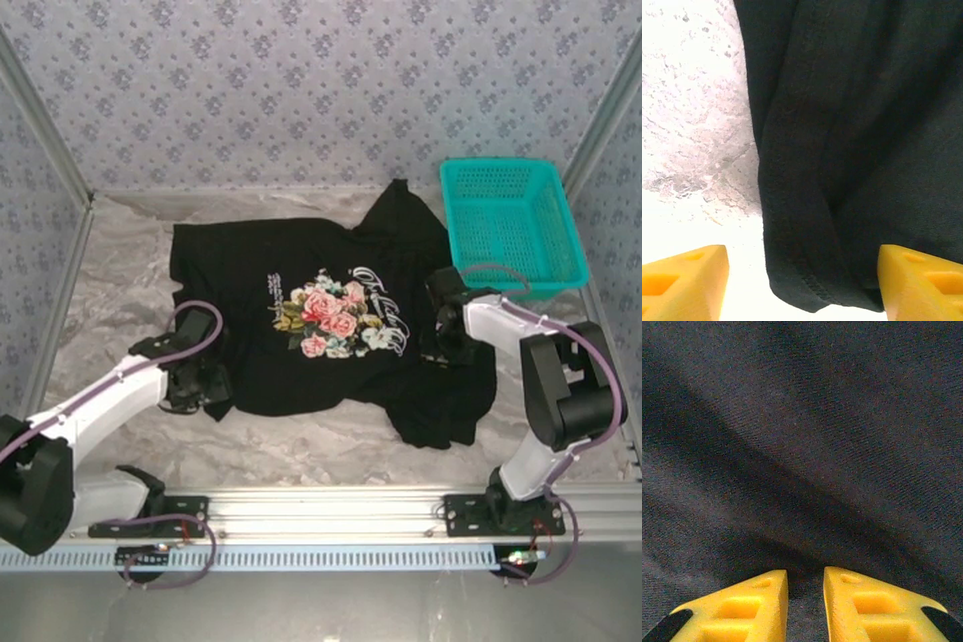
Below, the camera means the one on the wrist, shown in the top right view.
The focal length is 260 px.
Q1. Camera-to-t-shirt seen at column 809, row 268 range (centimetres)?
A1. 10.2

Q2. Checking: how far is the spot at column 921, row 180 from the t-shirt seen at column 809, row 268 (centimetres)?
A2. 6.1

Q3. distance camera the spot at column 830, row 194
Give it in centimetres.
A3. 11.9

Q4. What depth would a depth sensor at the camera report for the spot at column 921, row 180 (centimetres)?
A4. 11.6

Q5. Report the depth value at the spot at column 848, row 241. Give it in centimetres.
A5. 12.0

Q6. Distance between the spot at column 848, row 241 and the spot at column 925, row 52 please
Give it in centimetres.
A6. 8.8

